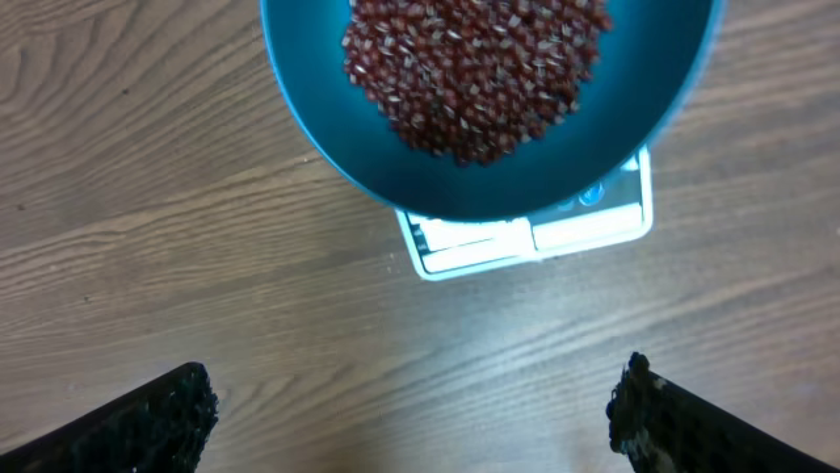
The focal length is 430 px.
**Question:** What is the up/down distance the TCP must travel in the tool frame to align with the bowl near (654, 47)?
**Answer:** Up 6.5 centimetres.

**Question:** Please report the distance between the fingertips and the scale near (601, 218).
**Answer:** 20.8 centimetres.

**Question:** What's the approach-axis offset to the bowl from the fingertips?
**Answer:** 12.8 centimetres.

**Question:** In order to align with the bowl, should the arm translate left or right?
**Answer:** Right.

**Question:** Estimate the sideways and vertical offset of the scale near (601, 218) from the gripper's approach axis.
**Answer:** Right 11.3 centimetres, down 3.3 centimetres.

